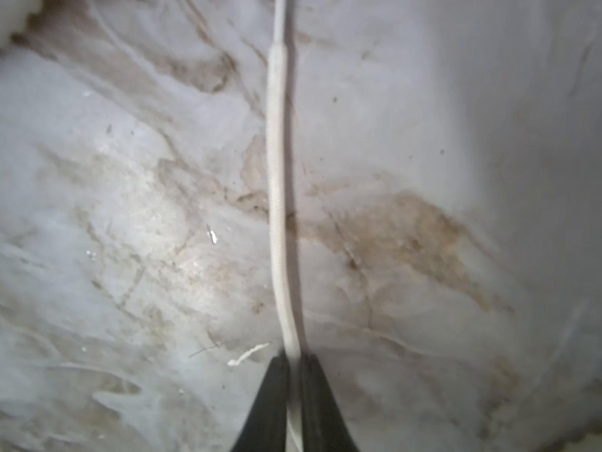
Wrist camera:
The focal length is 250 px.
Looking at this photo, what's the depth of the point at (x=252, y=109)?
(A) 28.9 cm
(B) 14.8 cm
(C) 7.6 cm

(C)

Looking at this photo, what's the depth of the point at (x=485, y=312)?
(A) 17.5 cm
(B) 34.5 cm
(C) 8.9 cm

(C)

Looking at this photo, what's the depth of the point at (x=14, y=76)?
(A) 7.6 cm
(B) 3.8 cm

(A)

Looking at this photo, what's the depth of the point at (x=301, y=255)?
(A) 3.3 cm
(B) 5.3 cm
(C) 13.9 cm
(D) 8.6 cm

(D)

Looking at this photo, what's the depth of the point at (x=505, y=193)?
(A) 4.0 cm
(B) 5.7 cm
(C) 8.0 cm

(C)

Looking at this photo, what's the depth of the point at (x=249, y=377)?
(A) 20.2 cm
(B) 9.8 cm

(B)

